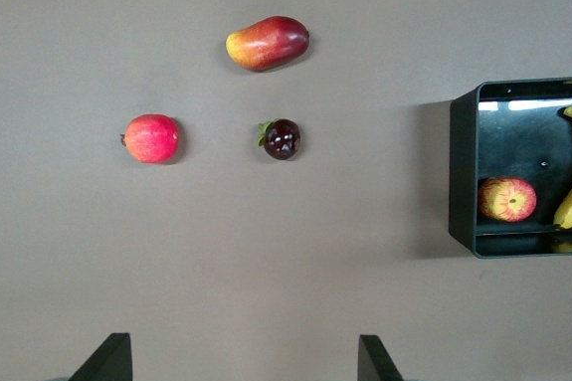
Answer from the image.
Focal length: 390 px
Question: If this image were mirrored top-to-bottom, would the smooth pinkish-red round fruit at (151, 137) then be to the left or right of the apple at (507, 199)?
Answer: left

Question: If the smooth pinkish-red round fruit at (151, 137) is going to bump into the apple by moving sideways, it has to move which way in the picture, left or right?
Answer: right

Question: The banana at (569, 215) sits toward which compass direction, west or east, if this photo was taken with the camera level and looking north?
Answer: east

Question: Which side, right or left, should the arm veer to deliberately nudge the box at (509, 130)?
Answer: right

Question: If crop_x is updated from the banana's center x to the dark fruit at (280, 137)'s center x, does the crop move toward the right or left?
Answer: left

